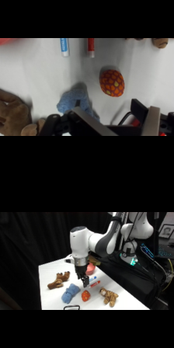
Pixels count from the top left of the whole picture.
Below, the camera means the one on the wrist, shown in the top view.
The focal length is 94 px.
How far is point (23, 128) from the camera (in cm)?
26.6
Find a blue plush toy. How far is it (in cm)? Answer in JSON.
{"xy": [73, 96], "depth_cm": 23.5}
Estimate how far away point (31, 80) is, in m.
0.259
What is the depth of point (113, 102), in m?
0.288
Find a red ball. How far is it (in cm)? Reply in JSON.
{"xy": [112, 82], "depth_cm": 21.4}
